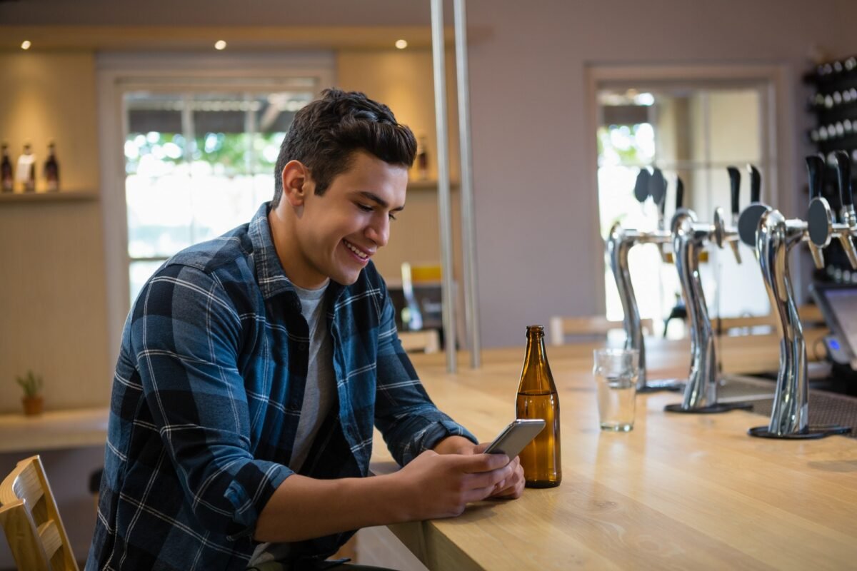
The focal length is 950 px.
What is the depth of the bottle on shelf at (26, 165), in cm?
470.7
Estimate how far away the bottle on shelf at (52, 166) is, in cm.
473.4
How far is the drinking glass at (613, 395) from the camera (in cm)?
161.3
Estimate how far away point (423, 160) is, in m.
5.09
